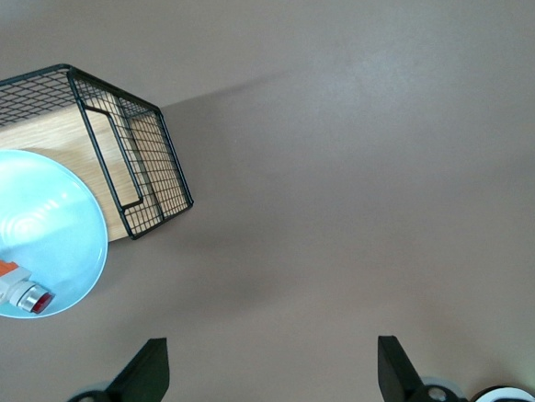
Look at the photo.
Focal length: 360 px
How far forward must the end effector still travel before its fingertips come level with the plate located at (41, 225) in cm?
Answer:
Close to 23.5 cm.
To point the jaws dead-on at the plate located at (41, 225), how much should they move horizontally and vertically in the gripper frame in cm?
Answer:
About 27.1 cm to the left and 1.9 cm up.
How far away from the fingertips is the button located at (20, 290) in cm?
Answer:
Estimated at 36.5 cm.
